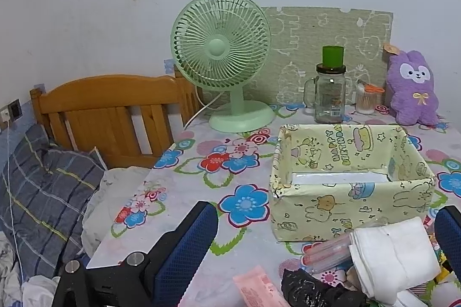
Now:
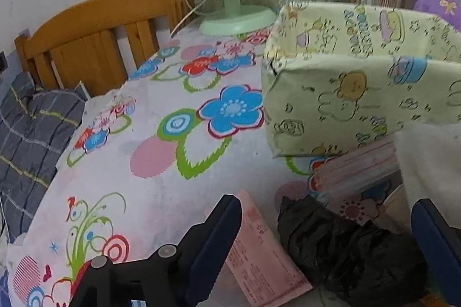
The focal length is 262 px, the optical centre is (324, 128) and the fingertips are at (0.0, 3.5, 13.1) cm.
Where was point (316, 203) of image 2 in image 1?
[305, 273]
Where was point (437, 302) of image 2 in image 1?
out of view
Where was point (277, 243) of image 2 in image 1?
[281, 297]
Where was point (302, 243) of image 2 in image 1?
[295, 297]
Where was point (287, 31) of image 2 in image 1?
[284, 152]
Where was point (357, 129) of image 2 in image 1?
[331, 226]
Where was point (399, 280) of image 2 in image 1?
out of view
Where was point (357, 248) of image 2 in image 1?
[328, 301]
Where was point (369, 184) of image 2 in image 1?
[339, 261]
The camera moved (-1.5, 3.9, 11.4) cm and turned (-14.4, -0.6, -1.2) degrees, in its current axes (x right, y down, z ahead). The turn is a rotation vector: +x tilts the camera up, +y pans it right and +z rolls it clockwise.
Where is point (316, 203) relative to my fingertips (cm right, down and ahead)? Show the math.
In image 1: (305, 273)
Lens distortion: too large to triangulate
Depth by eye ≈ 16.8 cm
Right of the camera = (x - centre x) · depth / focal length = (316 - 324) · 16.8 / 262 = -0.5 cm
Down from the camera = (y - centre y) · depth / focal length = (203 - 128) · 16.8 / 262 = 4.8 cm
Offset = (right, down, depth) - fingertips = (-0.5, 4.8, 16.8) - (0.0, 3.5, 13.1) = (-0.5, 1.3, 3.7) cm
Between the fingers? no
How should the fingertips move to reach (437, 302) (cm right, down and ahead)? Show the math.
In image 1: out of view, so can't triangulate
Depth by eye ≈ 12.0 cm
Right of the camera ≈ 6.7 cm
Down from the camera ≈ 10.3 cm
Offset = (right, down, depth) - fingertips = (6.7, 10.3, 12.0) - (0.0, 3.5, 13.1) = (6.7, 6.8, -1.1) cm
Between the fingers? no
